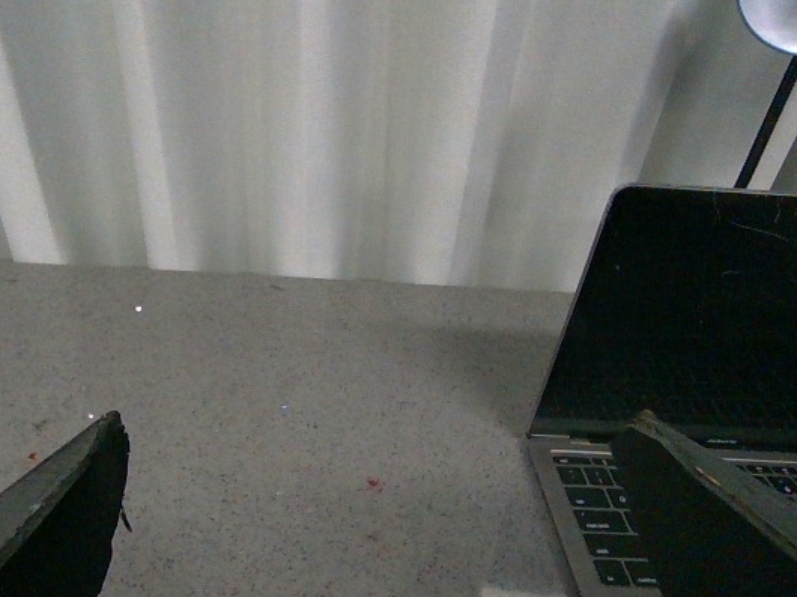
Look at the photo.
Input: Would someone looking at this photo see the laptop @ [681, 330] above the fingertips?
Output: Yes.
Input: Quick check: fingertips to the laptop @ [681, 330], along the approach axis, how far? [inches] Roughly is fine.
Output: The laptop @ [681, 330] is 10 in ahead.
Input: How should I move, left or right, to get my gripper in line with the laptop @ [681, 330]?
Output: Easy: right.
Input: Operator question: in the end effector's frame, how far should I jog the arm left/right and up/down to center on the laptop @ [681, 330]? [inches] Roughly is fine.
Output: You'd move 9 in right and 5 in down.
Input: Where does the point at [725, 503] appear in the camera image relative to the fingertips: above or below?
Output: The point at [725, 503] appears below the fingertips in the camera image.
